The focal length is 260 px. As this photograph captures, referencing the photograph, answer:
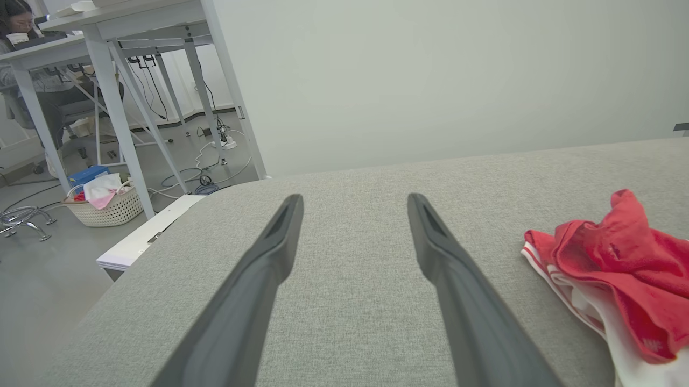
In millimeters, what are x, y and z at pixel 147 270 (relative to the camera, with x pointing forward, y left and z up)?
(337, 262, -115)

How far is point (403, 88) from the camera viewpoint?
2.114 feet

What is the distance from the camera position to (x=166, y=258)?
35.1 centimetres

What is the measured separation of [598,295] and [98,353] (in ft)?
1.42

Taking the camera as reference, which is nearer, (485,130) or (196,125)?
(485,130)

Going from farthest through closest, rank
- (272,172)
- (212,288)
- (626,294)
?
(272,172) → (212,288) → (626,294)

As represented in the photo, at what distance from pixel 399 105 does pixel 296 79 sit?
267mm

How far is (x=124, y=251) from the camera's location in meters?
0.71

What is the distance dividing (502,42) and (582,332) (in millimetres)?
609

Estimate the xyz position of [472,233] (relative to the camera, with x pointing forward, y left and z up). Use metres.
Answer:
(0.289, -0.142, -0.055)

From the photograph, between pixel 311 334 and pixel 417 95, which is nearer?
pixel 311 334

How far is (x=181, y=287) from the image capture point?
294 mm

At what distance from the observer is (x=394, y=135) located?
27.85 inches

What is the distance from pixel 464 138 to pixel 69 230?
187.4cm

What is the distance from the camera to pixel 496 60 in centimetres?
59.8

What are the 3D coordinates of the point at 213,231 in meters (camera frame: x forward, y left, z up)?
(0.384, 0.194, -0.070)

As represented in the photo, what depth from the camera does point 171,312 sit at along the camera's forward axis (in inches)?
10.48

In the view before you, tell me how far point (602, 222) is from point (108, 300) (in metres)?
0.52

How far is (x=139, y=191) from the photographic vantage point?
103.1 centimetres

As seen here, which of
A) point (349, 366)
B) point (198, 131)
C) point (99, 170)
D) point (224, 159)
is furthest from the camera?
point (198, 131)

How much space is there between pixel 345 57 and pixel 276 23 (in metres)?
0.17

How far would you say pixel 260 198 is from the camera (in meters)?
0.44

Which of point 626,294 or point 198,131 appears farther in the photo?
point 198,131
